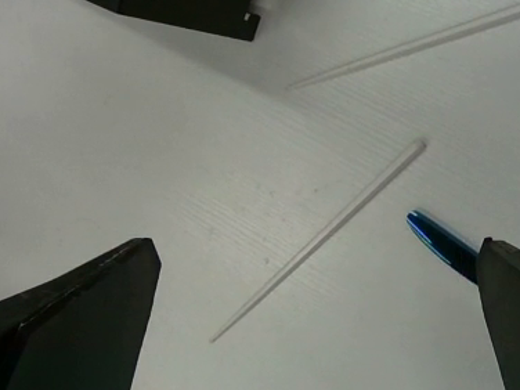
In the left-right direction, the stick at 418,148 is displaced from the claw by 6.5 cm right.
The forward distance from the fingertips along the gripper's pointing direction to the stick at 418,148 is 15.8 cm.
